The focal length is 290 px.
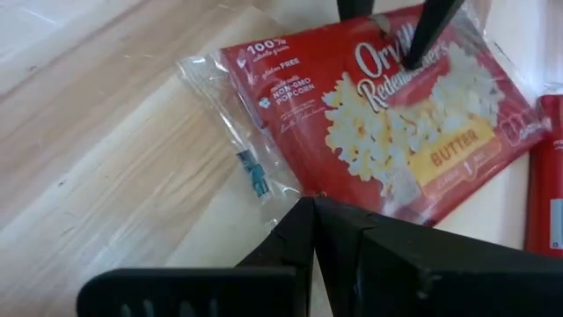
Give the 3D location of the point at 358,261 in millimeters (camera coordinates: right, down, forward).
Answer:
(17, 22, 64)

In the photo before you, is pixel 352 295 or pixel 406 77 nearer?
pixel 352 295

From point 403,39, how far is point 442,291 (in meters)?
0.13

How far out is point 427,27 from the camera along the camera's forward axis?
125mm

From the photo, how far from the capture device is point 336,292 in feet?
0.23

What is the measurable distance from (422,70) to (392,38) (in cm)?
2.1

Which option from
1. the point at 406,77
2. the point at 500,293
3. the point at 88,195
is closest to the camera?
the point at 500,293

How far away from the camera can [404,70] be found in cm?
13.3

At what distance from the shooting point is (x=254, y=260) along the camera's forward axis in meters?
0.06

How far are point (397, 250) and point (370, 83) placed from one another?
0.09 m

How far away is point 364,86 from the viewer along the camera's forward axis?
0.408ft

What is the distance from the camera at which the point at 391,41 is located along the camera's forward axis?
13.4 centimetres

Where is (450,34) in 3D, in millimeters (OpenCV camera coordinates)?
(87, -66, 147)

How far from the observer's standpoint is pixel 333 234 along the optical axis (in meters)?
0.08

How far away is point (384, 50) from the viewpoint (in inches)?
5.18

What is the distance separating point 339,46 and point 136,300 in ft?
0.39
